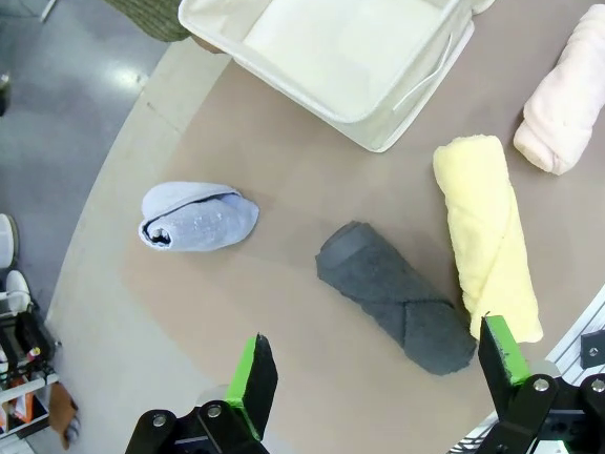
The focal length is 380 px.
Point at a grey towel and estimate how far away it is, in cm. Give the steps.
Position in the image: (360, 264)
Endpoints: (378, 323), (420, 277)
Apparent size = √((420 - 378)² + (323 - 277)²) = 62 px
True size ≈ 6.8 cm
Distance = focal length · true size / apparent size = 380 · 6.8 / 62 = 41.7 cm
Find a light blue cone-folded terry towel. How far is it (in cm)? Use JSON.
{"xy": [190, 217], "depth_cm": 37.6}
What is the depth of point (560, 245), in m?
0.410
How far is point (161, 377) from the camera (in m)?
1.675
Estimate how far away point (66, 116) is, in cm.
184.4
